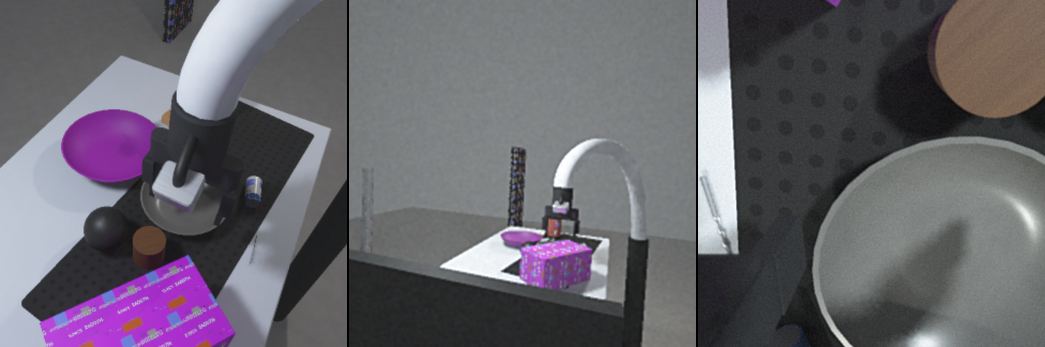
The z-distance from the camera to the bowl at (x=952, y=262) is 8 in.
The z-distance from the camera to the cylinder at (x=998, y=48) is 5 in.
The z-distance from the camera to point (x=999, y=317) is 8 in.
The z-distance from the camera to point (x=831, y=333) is 9 in.
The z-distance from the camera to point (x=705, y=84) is 7 in.
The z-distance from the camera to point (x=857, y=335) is 8 in.
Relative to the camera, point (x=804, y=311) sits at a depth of 9 in.
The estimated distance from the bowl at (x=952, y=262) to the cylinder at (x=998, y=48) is 5 in.
